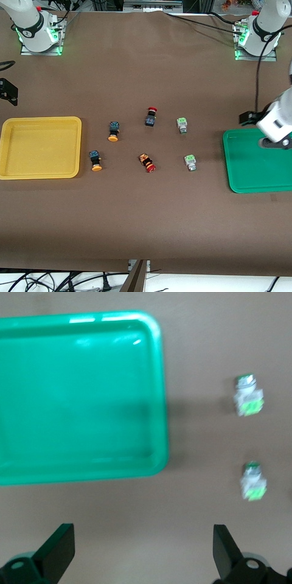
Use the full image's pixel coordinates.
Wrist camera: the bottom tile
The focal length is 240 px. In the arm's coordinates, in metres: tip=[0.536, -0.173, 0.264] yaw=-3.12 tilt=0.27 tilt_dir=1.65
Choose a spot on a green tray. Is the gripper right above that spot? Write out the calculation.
Green tray: at (161, 382)
Going straight down, the gripper lands at: (150, 423)
Offset right in the image ≈ 0.020 m
Offset up in the image ≈ 0.072 m
Image right, in the arm's axes = (cos(yaw), sin(yaw)) = (cos(-3.12), sin(-3.12)) = (-1.000, -0.022)
Image up, in the arm's axes = (-sin(yaw), cos(yaw)) = (0.022, -1.000)
Move = offset right · image right + offset up · image up = 0.020 · (-1.000, -0.022) + 0.072 · (0.022, -1.000) = (-0.018, -0.072) m
Target = tip + move = (0.536, -0.173) + (-0.018, -0.072) = (0.518, -0.245) m
Length of the move = √((-0.018)² + (-0.072)²) = 0.074 m
Lined up (within 0.02 m)? 0.074 ≥ 0.02, so no
